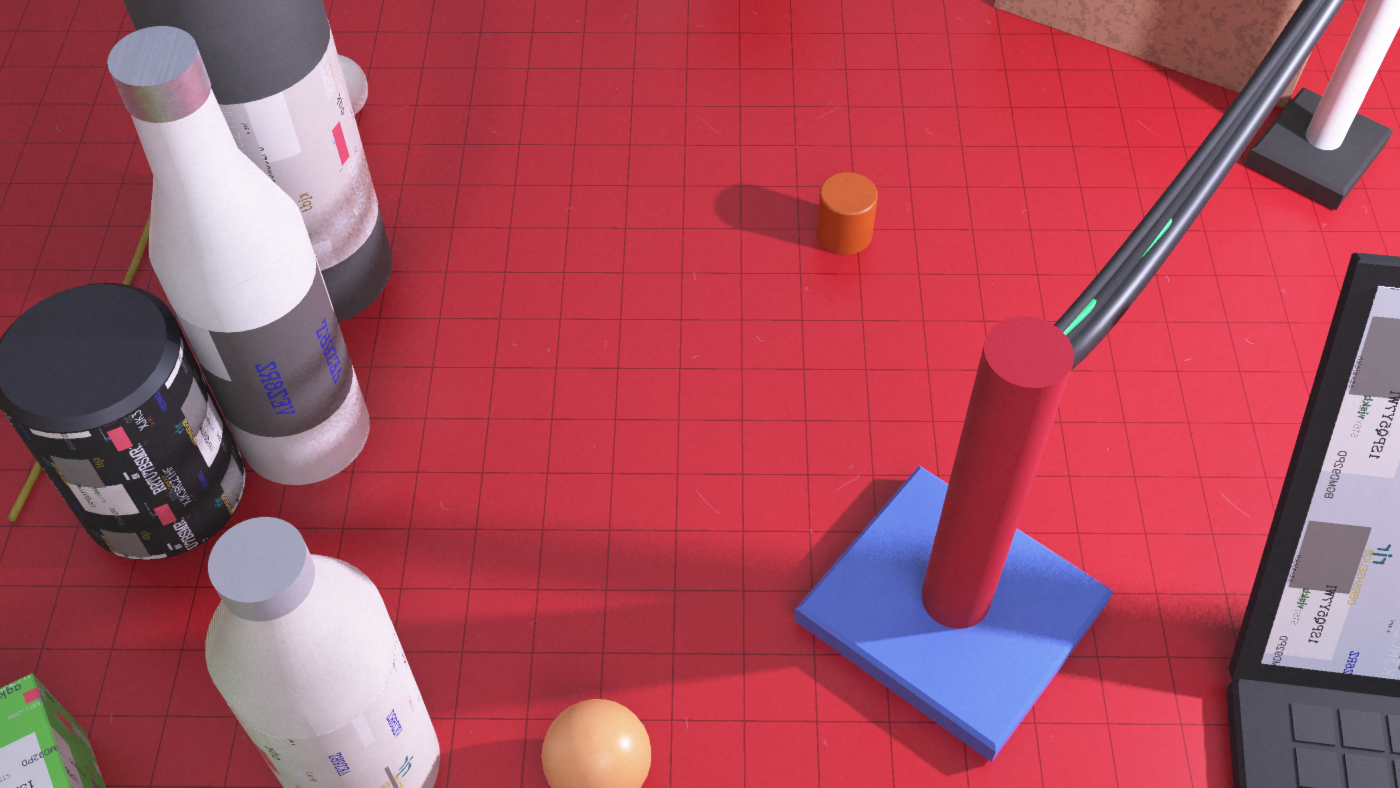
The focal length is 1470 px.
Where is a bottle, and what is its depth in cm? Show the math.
Pixel: (239, 271)
Edge pixels: (163, 287), (302, 221)
Apparent size = sqrt((302 - 163)**2 + (287 - 221)**2) = 154 px
Physical size ~ 5.8 cm
Distance = focal length * physical size / apparent size = 1470 * 5.8 / 154 = 55.4 cm
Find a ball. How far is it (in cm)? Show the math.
Pixel: (596, 747)
Edge pixels: (543, 743), (649, 743)
Apparent size = 649 - 543 = 106 px
Physical size ~ 4.1 cm
Distance = focal length * physical size / apparent size = 1470 * 4.1 / 106 = 56.9 cm
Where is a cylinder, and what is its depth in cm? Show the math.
Pixel: (846, 213)
Edge pixels: (840, 253), (851, 173)
Apparent size = sqrt((851 - 840)**2 + (253 - 173)**2) = 81 px
Physical size ~ 4.0 cm
Distance = focal length * physical size / apparent size = 1470 * 4.0 / 81 = 72.6 cm
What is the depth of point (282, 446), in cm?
64.6
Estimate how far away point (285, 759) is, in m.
0.51
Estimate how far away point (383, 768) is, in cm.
53.8
